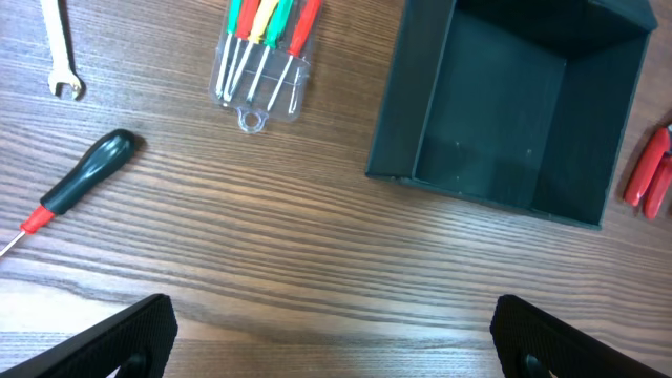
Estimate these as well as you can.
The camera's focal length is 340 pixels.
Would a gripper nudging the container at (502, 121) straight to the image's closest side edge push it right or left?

right

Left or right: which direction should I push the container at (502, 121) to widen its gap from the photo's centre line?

right

